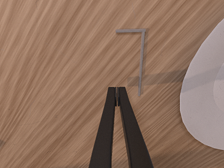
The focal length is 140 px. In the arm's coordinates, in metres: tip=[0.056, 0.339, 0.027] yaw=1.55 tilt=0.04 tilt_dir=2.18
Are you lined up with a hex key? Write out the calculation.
Hex key: pixel (141, 51)
Where the gripper would land: (116, 84)
Error right in the image: about 0.028 m
Error up in the image: about 0.043 m
Image right, in the arm's axes = (cos(yaw), sin(yaw)) = (cos(1.55), sin(1.55)) = (0.021, 1.000)
Image up, in the arm's axes = (-sin(yaw), cos(yaw)) = (-1.000, 0.021)
Move = error right * image right + error up * image up = 0.028 * (0.021, 1.000) + 0.043 * (-1.000, 0.021) = (-0.042, 0.029) m
Goal = tip + move = (0.056, 0.339) + (-0.042, 0.029) = (0.014, 0.368) m
Distance to move = sqrt((-0.042)^2 + 0.029^2) = 0.051 m
Lined up (within 0.02 m)? 0.051 >= 0.02, so no
